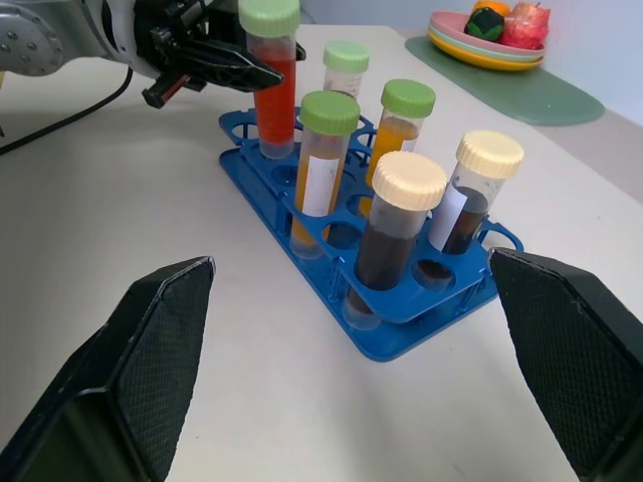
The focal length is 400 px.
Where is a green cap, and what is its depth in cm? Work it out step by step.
Location: (405, 97)
Endpoints: (383, 91), (433, 105)
Size in pixels = √((433 − 383)² + (105 − 91)²) = 52 px
True size ≈ 3.3 cm
Depth = focal length × true size / size in pixels = 400 × 3.3 / 52 = 25.4 cm
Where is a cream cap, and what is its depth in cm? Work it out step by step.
Location: (409, 181)
Endpoints: (375, 169), (443, 192)
Size in pixels = √((443 − 375)² + (192 − 169)²) = 72 px
True size ≈ 3.3 cm
Depth = focal length × true size / size in pixels = 400 × 3.3 / 72 = 18.3 cm
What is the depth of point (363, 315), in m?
0.24
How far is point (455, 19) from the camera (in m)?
0.71
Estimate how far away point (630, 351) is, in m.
0.06
